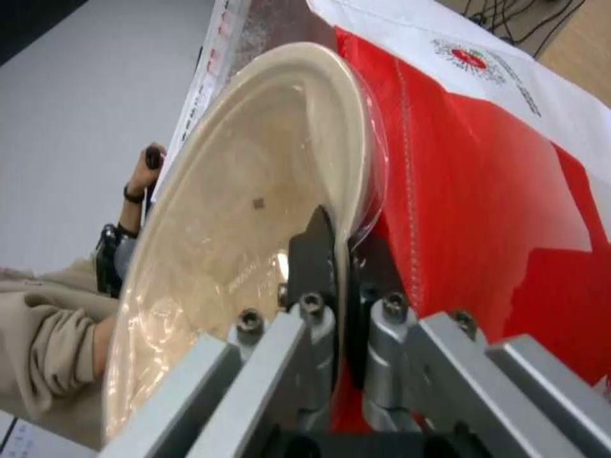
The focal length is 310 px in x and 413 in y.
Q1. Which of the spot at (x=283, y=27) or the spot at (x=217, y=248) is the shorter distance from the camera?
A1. spot at (x=217, y=248)

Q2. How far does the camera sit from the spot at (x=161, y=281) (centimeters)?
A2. 19.5

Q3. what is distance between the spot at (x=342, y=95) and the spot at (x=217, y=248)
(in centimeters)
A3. 11.0

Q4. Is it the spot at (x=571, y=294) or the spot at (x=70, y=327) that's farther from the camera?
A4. spot at (x=70, y=327)

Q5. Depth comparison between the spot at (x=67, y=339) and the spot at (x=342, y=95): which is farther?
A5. spot at (x=67, y=339)

